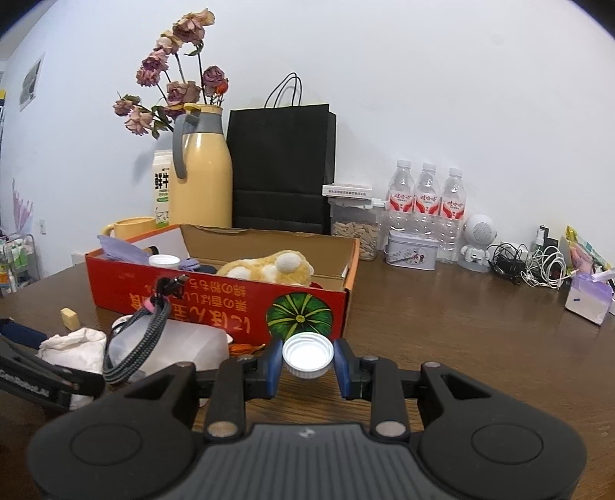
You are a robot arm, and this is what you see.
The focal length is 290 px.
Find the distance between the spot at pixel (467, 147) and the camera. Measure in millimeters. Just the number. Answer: 569
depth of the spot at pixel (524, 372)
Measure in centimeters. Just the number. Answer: 23.2
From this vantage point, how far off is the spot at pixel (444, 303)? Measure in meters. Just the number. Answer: 0.403
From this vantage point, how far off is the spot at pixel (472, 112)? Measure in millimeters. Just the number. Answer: 534
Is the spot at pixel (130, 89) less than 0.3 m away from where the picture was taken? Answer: no
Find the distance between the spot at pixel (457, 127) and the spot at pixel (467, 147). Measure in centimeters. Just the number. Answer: 5.5
